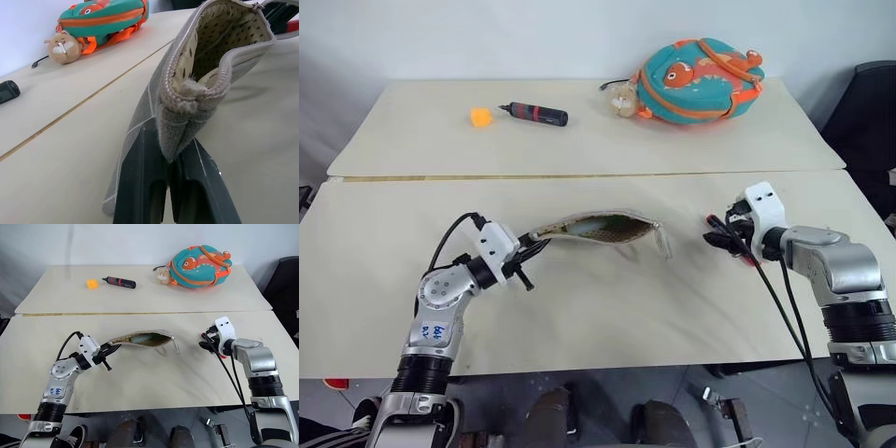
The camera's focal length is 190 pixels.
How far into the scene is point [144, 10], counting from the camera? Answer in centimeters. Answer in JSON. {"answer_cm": 48.7}
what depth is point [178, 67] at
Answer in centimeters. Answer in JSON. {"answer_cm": 6.6}
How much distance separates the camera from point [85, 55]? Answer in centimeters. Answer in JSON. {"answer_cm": 47.0}
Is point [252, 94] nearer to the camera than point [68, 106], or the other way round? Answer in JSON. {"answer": "point [252, 94]"}
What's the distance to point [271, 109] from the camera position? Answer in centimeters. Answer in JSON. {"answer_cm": 16.2}
